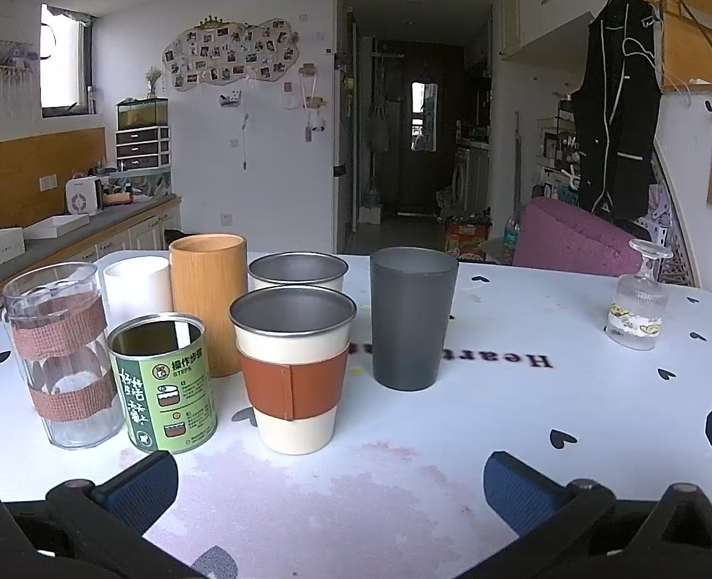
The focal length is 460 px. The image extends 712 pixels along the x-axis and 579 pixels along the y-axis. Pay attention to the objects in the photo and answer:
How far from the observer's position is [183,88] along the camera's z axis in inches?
108.61

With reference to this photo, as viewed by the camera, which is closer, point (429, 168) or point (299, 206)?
point (299, 206)

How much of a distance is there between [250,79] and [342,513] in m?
2.964

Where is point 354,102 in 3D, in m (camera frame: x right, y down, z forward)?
(0.002, -1.499, 3.515)

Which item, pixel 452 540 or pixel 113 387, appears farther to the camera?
pixel 113 387

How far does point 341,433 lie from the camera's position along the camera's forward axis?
0.341 metres

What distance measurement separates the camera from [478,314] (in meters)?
0.567

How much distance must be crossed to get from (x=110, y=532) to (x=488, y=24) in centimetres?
375.9

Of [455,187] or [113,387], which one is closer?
[113,387]

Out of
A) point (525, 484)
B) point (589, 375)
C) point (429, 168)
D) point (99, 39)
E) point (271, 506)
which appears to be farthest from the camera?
point (429, 168)

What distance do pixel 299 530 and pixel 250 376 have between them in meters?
0.103

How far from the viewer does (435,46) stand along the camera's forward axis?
4.122 metres

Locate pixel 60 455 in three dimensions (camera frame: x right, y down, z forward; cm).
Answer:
(-22.7, 12.2, 28.7)

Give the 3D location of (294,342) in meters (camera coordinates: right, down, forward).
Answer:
(-0.036, 0.031, 0.269)

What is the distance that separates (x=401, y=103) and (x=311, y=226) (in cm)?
207.6

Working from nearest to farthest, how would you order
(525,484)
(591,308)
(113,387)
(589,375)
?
(525,484) → (113,387) → (589,375) → (591,308)

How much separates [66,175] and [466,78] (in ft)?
11.894

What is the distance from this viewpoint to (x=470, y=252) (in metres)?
2.974

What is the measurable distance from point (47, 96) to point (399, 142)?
126.12 inches

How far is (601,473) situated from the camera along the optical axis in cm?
29.4

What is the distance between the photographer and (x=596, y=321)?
56.5cm

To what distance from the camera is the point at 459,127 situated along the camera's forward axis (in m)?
4.345

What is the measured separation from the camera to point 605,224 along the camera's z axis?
112.3cm
